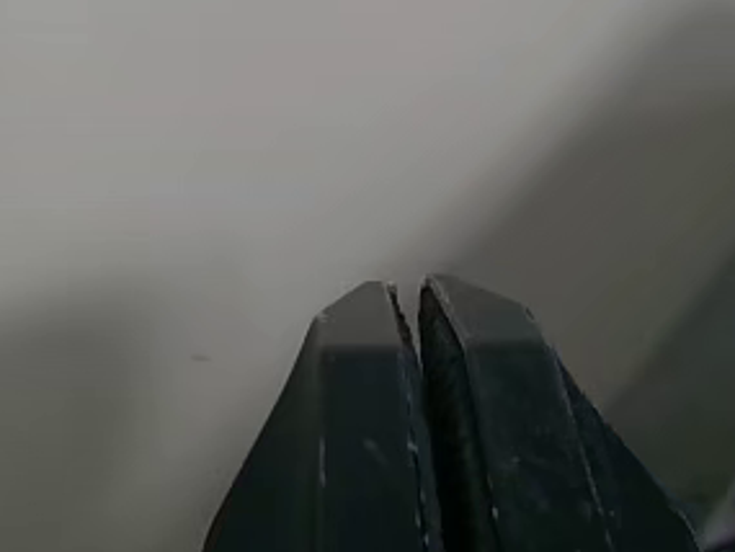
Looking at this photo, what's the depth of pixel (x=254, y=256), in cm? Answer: Estimated at 14.7 cm.
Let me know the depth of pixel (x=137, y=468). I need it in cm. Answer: I'd estimate 13.1 cm.
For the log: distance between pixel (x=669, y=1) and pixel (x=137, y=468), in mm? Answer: Looks like 122 mm.
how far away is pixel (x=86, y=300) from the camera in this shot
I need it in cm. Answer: Depth: 13.9 cm.
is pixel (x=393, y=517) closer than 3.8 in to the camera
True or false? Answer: true
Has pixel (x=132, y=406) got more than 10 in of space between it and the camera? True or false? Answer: false
